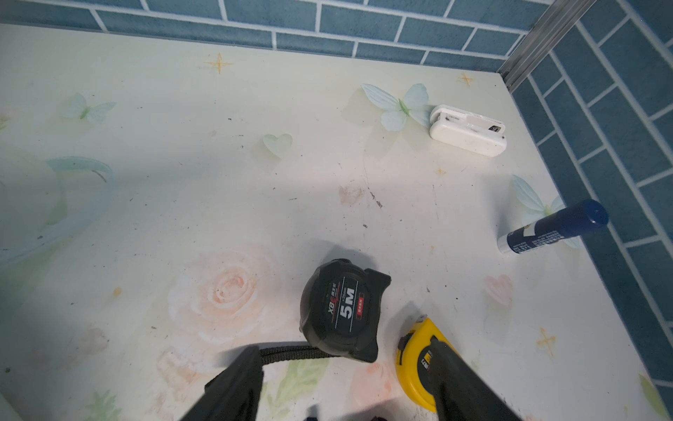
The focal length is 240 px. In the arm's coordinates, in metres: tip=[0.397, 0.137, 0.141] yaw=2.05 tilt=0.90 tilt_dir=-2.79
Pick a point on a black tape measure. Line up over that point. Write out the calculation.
Black tape measure: at (342, 309)
Spot straight below the gripper: (321, 344)
Gap right in the image ≈ 0.016 m
Gap up in the image ≈ 0.023 m
Image right, in the arm's axes = (cos(yaw), sin(yaw)) = (cos(2.05), sin(2.05)) = (-0.461, 0.887)
Image up, in the arm's axes = (-sin(yaw), cos(yaw)) = (-0.887, -0.461)
Move = gap right * image right + gap up * image up = 0.016 * (-0.461, 0.887) + 0.023 * (-0.887, -0.461) = (-0.028, 0.004) m
New position = tip + move = (0.397, 0.137) + (-0.028, 0.004) = (0.369, 0.141) m
Distance to move = sqrt((-0.028)^2 + 0.004^2) = 0.028 m
Lined up before moving (within 0.02 m)? 0.028 >= 0.02, so no
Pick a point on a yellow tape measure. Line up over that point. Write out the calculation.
Yellow tape measure: at (413, 367)
Spot straight below the gripper: (321, 344)
Gap right in the image ≈ 0.078 m
Gap up in the image ≈ -0.016 m
Image right, in the arm's axes = (cos(yaw), sin(yaw)) = (cos(2.05), sin(2.05)) = (-0.461, 0.887)
Image up, in the arm's axes = (-sin(yaw), cos(yaw)) = (-0.887, -0.461)
Move = gap right * image right + gap up * image up = 0.078 * (-0.461, 0.887) + (-0.016) * (-0.887, -0.461) = (-0.022, 0.077) m
New position = tip + move = (0.397, 0.137) + (-0.022, 0.077) = (0.375, 0.214) m
Distance to move = sqrt((-0.022)^2 + 0.077^2) = 0.080 m
Lined up before moving (within 0.02 m)? 0.080 >= 0.02, so no
